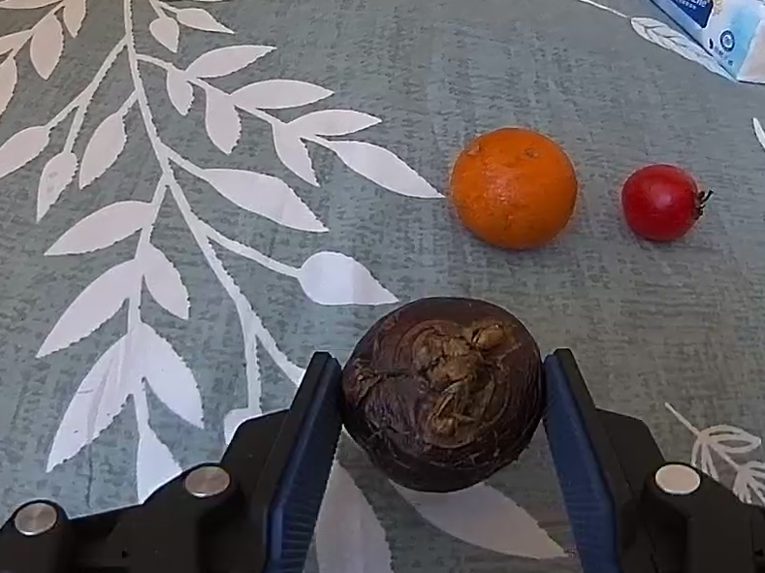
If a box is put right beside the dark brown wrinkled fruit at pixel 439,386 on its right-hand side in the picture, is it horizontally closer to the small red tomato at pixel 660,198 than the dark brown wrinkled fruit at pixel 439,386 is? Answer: yes
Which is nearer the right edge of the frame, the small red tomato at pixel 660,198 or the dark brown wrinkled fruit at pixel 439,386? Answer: the small red tomato
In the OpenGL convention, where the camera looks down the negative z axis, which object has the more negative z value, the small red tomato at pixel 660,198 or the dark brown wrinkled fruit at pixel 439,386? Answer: the small red tomato
